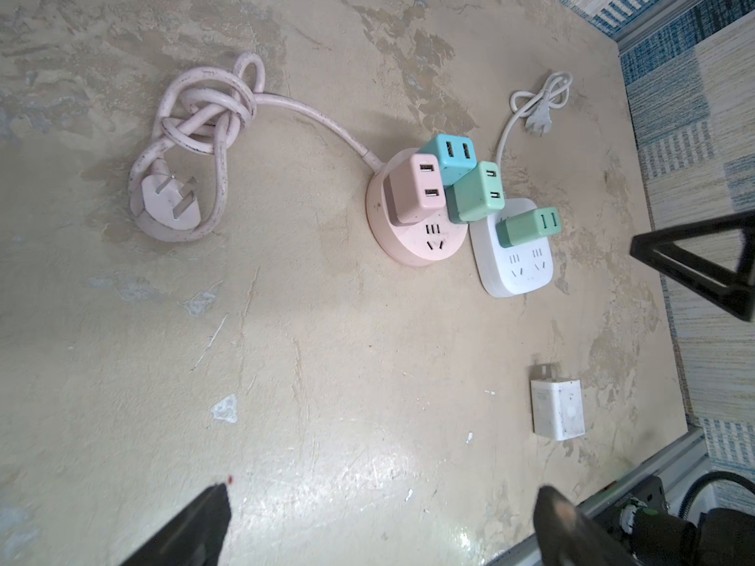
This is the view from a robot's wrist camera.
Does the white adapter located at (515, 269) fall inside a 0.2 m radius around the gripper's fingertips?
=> no
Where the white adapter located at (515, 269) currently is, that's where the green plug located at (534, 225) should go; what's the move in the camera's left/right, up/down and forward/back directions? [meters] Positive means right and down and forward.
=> 0.000, 0.038, 0.044
